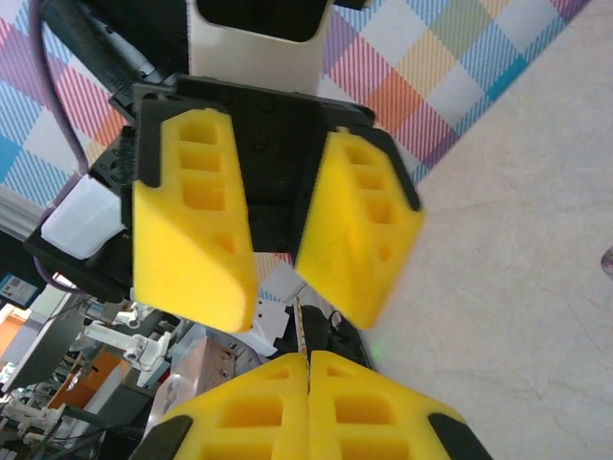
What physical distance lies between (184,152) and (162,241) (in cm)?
2.7

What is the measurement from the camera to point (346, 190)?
11.2cm

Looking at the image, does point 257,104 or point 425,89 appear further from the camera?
point 425,89

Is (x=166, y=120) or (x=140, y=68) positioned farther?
(x=140, y=68)

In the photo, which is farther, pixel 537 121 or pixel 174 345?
pixel 174 345

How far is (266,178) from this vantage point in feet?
0.501

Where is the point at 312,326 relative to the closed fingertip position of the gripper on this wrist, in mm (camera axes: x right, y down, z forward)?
(13, 91, 405)

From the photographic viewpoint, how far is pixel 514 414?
1.171 feet

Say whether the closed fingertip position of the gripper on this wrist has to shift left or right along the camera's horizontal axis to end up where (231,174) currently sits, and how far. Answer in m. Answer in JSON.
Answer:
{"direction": "left", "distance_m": 0.020}

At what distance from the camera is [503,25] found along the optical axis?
2.213 ft

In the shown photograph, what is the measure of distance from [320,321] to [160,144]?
439 millimetres

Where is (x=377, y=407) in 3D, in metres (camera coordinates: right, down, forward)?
(0.015, 0.034, 0.072)

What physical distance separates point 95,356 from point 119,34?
138.46 inches

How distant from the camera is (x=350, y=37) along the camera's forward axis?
2.137 ft

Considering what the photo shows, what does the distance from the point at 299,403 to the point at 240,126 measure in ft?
0.334

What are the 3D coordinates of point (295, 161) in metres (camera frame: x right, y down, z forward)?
(-0.003, -0.028, 0.152)

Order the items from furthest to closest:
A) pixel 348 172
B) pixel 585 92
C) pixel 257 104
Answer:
pixel 585 92, pixel 257 104, pixel 348 172

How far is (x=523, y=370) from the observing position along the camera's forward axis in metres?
0.373

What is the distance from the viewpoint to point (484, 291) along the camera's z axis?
46.0 cm

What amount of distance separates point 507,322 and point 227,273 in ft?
1.395

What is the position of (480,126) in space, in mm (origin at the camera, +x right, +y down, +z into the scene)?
(310, -182, 651)

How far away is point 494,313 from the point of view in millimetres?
432

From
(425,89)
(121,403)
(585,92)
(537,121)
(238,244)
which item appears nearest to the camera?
(238,244)

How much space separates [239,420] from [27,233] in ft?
2.756

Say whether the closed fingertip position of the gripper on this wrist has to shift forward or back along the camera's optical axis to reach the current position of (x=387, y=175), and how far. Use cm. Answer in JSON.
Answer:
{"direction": "forward", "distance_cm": 2.6}

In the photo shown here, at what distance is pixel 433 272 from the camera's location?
549mm

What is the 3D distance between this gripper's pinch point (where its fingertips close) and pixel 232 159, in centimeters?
5.9
